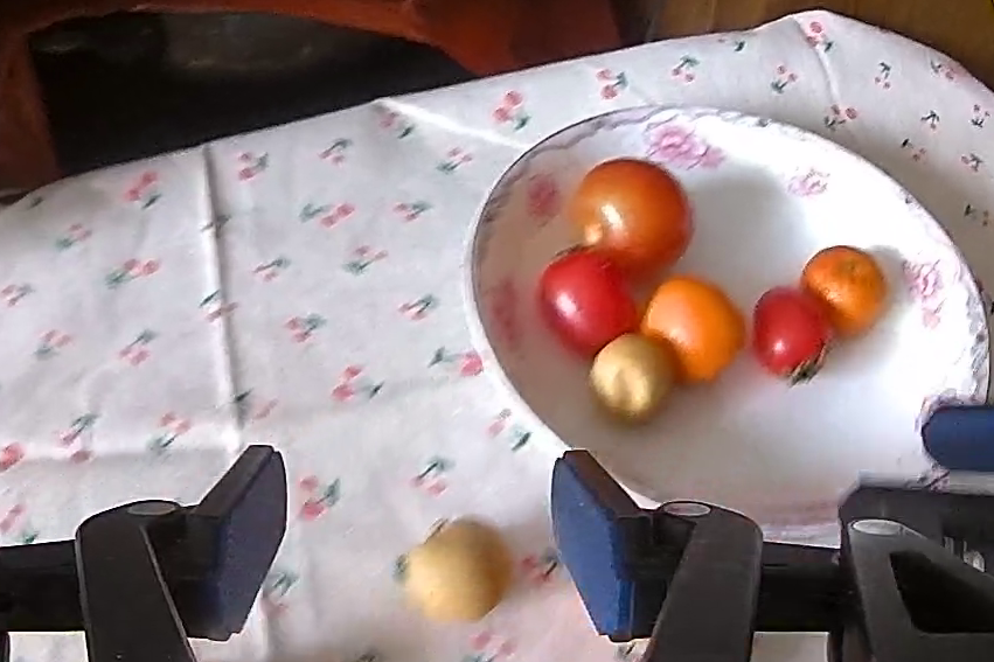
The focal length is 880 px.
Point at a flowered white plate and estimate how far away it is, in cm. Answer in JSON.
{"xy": [779, 451], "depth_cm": 25.8}
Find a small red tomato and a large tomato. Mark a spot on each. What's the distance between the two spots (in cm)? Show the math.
Small red tomato: at (585, 298), depth ≈ 27.2 cm
Large tomato: at (631, 214), depth ≈ 28.4 cm
Difference in the image plane ≈ 3.3 cm
Depth difference = 28.4 - 27.2 = 1.2 cm
Total distance = sqrt(difference in the image plane^2 + depth difference^2) = sqrt(3.3^2 + 1.2^2) = 3.5 cm
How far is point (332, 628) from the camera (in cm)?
22.8
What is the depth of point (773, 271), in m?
0.311
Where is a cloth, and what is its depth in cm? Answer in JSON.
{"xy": [65, 356], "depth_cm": 29.1}
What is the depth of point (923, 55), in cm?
38.5
